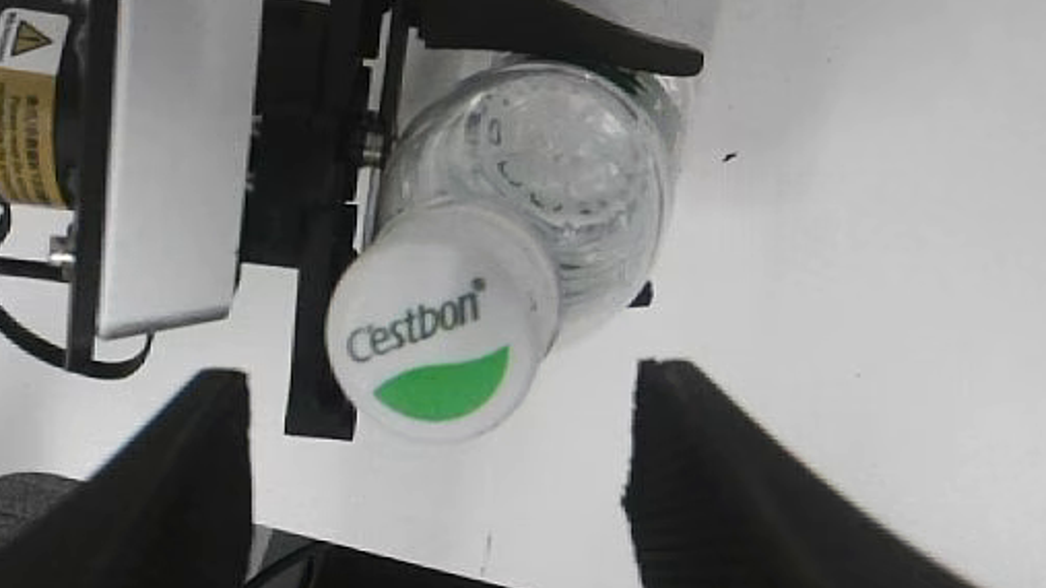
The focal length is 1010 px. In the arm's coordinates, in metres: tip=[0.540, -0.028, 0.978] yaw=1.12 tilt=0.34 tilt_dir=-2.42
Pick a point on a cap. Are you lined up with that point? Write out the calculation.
Cap: at (432, 339)
Spot straight below the gripper: (488, 365)
Error right in the image ≈ -0.008 m
Error up in the image ≈ 0.004 m
Image right, in the arm's axes = (cos(yaw), sin(yaw)) = (cos(1.12), sin(1.12)) = (0.436, 0.900)
Image up, in the arm's axes = (-sin(yaw), cos(yaw)) = (-0.900, 0.436)
Move = error right × image right + error up × image up = -0.008 × (0.436, 0.900) + 0.004 × (-0.900, 0.436) = (-0.007, -0.005) m
Goal = tip + move = (0.540, -0.028) + (-0.007, -0.005) = (0.533, -0.033) m
Distance to move = √((-0.007)² + (-0.005)²) = 0.009 m
Lined up (within 0.02 m)? 0.009 < 0.02, so yes
